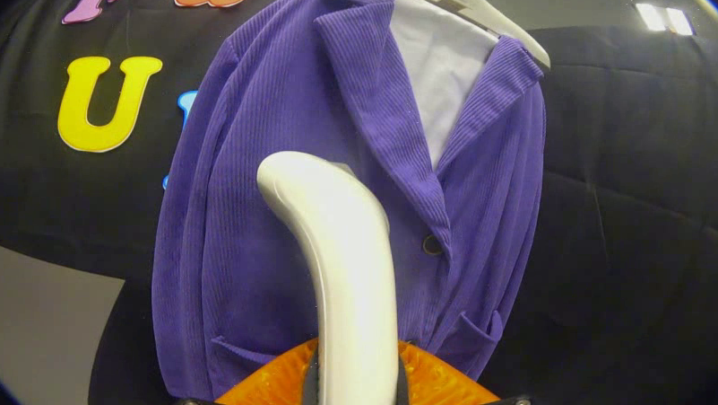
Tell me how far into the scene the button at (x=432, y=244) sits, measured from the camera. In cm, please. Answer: It's roughly 25.4 cm from the lens.
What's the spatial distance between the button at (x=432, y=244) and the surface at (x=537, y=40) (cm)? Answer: My estimate is 105.5 cm.
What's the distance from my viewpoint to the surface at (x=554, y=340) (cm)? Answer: Around 54.3 cm.
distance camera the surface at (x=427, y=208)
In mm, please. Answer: Somewhere near 230 mm.
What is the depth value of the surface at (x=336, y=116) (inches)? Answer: Somewhere near 8.3 in.
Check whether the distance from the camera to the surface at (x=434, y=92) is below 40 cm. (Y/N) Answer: Y
